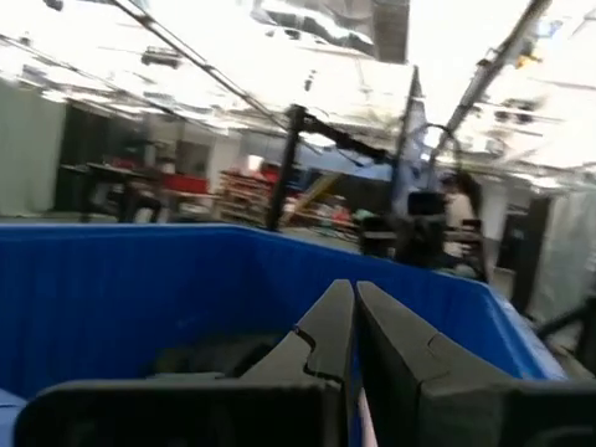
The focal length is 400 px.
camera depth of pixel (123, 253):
46 cm
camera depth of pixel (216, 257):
67 cm
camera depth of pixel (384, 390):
8 cm
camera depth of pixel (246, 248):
71 cm
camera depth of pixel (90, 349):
44 cm
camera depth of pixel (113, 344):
47 cm
